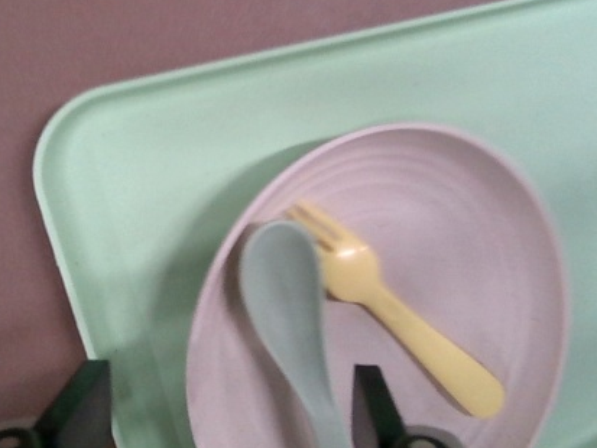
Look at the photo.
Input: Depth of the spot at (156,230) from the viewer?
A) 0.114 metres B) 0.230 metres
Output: B
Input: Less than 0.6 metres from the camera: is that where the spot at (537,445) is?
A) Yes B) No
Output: A
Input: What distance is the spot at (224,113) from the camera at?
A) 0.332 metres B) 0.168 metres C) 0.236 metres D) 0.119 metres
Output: C
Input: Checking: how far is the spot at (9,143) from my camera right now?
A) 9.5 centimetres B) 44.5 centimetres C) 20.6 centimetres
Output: C
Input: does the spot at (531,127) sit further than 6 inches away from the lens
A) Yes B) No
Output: A
